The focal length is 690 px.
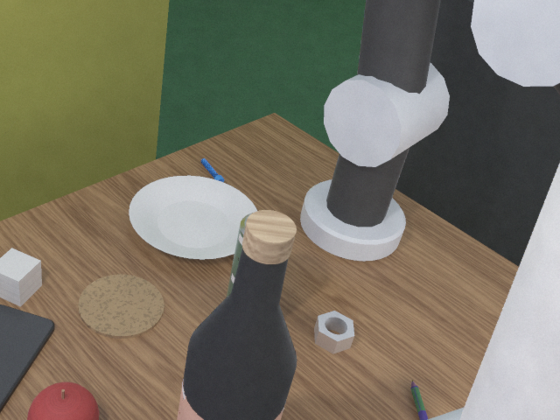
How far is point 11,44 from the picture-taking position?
1024mm

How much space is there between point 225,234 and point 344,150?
180mm

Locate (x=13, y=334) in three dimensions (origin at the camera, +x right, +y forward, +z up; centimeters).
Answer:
(-26.2, 67.2, -12.3)

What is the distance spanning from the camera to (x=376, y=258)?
0.869 m

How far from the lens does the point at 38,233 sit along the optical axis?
80.2 centimetres

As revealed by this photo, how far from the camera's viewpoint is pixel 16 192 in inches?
46.70

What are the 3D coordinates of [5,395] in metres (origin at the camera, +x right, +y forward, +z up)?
(-0.248, 0.619, -0.168)

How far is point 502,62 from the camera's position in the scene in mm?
556

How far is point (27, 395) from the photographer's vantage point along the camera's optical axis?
632 millimetres

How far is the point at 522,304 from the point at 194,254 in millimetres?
490

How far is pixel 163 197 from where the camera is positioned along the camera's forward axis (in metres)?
0.882

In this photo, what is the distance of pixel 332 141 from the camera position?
80.5cm

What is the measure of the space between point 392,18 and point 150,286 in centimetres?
38.4

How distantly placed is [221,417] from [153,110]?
3.136 feet

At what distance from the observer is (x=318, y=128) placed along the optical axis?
2.368m

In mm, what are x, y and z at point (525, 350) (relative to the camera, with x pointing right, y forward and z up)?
(128, 369, -73)
